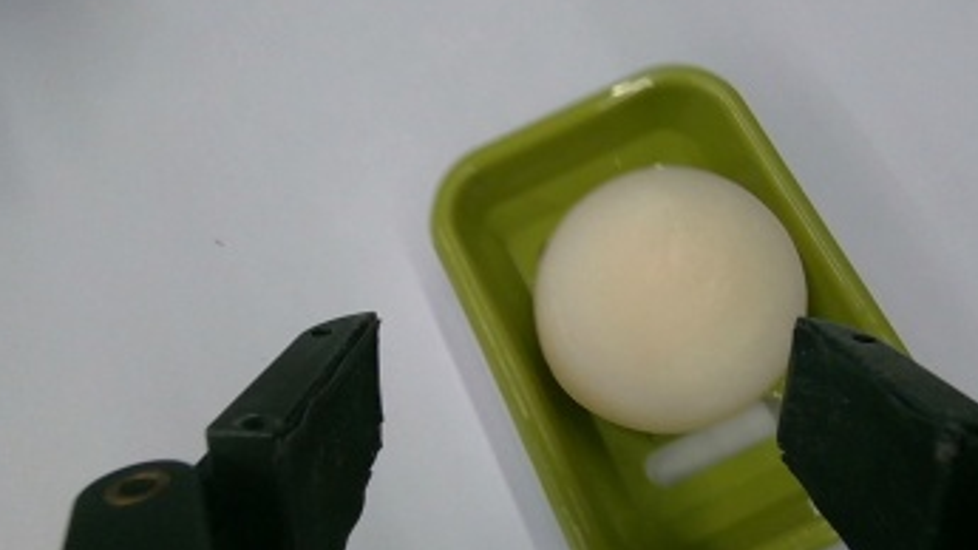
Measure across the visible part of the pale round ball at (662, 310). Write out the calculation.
Physical size ≈ 6.6 cm
Edges: (622, 423), (713, 172)
Size in pixels = √((713 − 622)² + (423 − 172)²) = 267 px
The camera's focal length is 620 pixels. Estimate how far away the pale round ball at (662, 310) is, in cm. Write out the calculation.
Depth = focal length × physical size ÷ size in pixels = 620 × 6.6 ÷ 267 = 15.3 cm
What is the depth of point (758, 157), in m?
0.16
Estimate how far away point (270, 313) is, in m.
0.20
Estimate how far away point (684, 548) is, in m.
0.15
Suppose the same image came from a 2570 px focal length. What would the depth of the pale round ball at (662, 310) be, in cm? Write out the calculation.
Depth = focal length × physical size ÷ size in pixels = 2570 × 6.6 ÷ 267 = 63.5 cm
